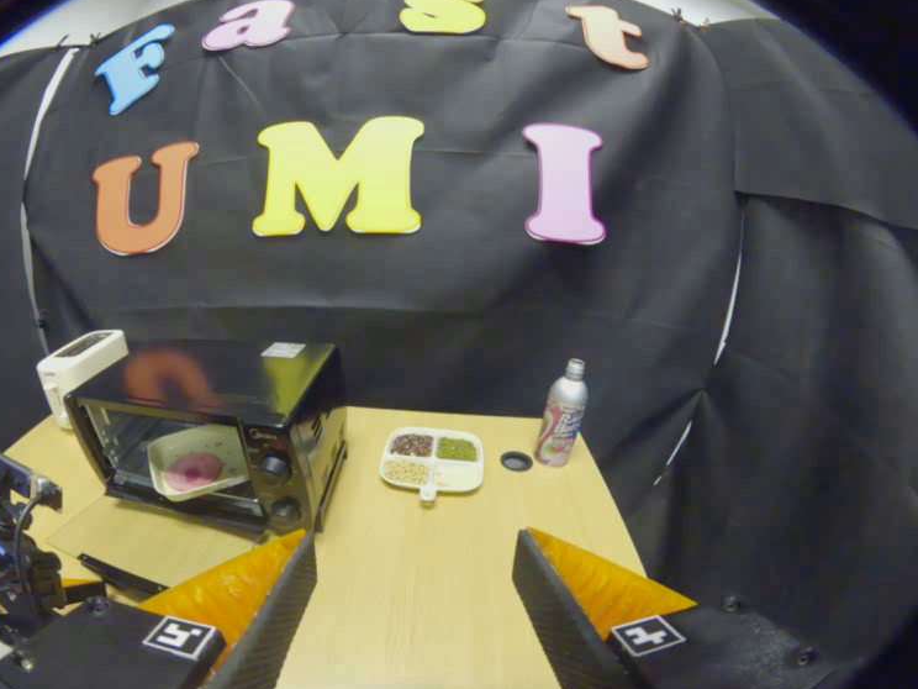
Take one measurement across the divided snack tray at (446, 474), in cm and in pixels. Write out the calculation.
Actual size: about 16.0 cm
Edge pixels: (380, 460), (482, 469)
Size in pixels = sqrt((482 - 380)^2 + (469 - 460)^2) = 102 px
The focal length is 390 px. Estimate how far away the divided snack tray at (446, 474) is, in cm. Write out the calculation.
Depth = focal length * actual size / size in pixels = 390 * 16.0 / 102 = 61.2 cm
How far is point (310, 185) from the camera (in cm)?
65.0
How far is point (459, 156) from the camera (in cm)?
61.5
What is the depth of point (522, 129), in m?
0.577
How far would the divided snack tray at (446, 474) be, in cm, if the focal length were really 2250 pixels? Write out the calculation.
Depth = focal length * actual size / size in pixels = 2250 * 16.0 / 102 = 352.9 cm
